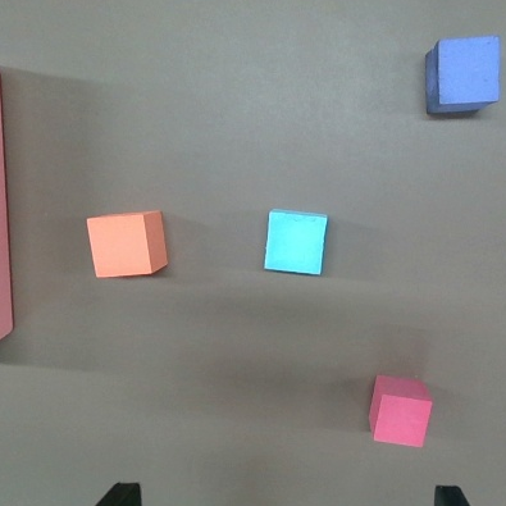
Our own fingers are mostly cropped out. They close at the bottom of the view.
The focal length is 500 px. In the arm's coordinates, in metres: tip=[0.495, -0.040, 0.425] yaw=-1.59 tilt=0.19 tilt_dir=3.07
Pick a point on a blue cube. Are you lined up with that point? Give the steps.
Blue cube: at (296, 233)
Where the gripper would land: (314, 271)
Gap right in the image ≈ -0.017 m
Gap up in the image ≈ 0.040 m
Image right, in the arm's axes = (cos(yaw), sin(yaw)) = (cos(-1.59), sin(-1.59)) = (-0.019, -1.000)
Image up, in the arm's axes = (-sin(yaw), cos(yaw)) = (1.000, -0.019)
Move = gap right * image right + gap up * image up = -0.017 * (-0.019, -1.000) + 0.040 * (1.000, -0.019) = (0.040, 0.016) m
Goal = tip + move = (0.495, -0.040) + (0.040, 0.016) = (0.535, -0.024) m
Distance to move = sqrt(0.040^2 + 0.016^2) = 0.043 m
Lined up (within 0.02 m)? 0.043 >= 0.02, so no
